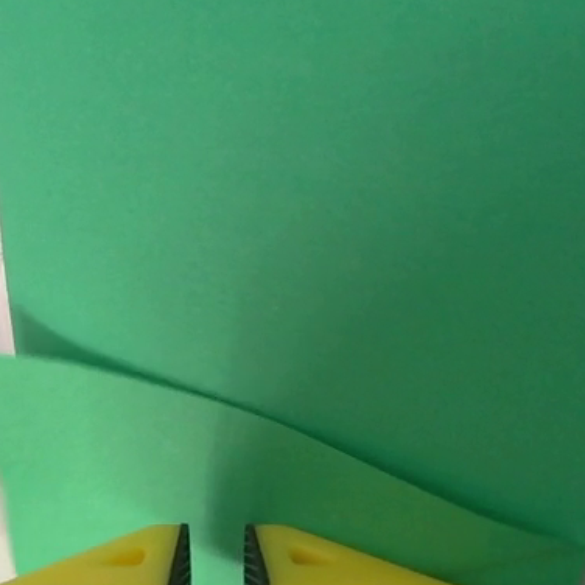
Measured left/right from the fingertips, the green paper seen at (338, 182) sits 0.013 m to the right.
